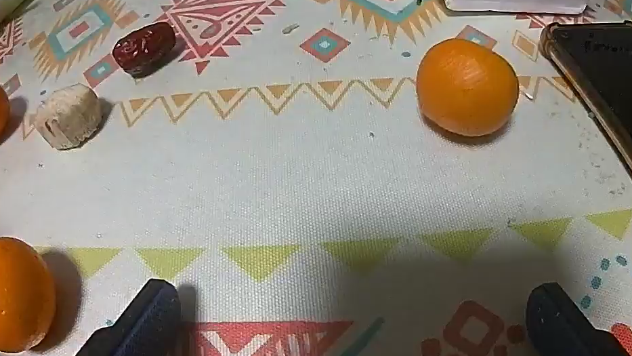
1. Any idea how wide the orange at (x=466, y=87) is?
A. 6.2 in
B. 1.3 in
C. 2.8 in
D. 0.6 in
B.
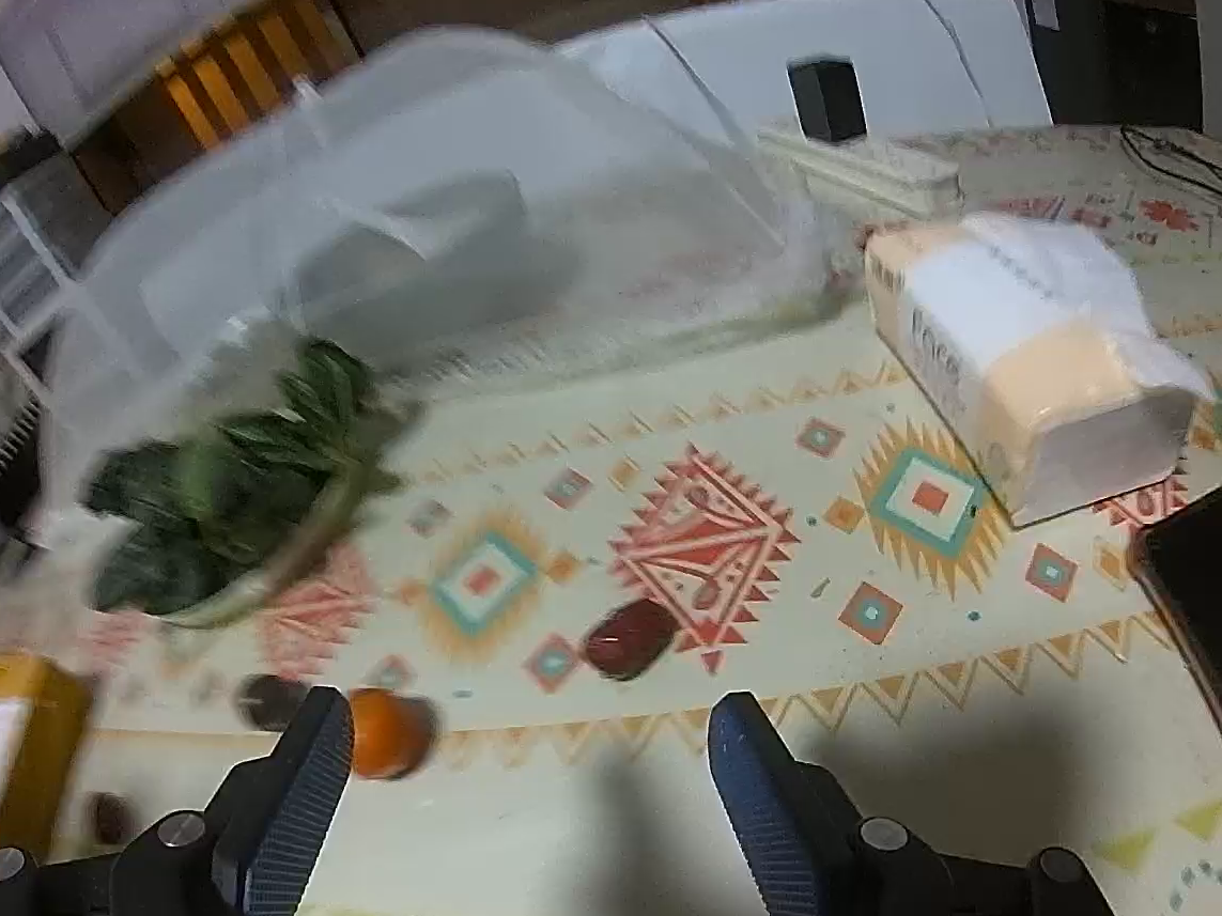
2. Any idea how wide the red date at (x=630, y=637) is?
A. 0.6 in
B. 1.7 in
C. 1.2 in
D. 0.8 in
C.
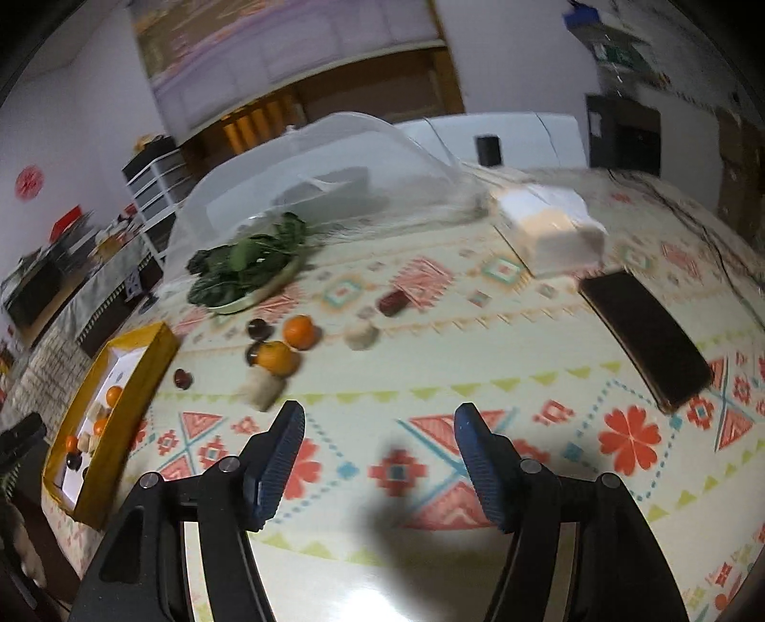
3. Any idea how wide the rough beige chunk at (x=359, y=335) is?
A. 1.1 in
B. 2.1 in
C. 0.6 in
A.
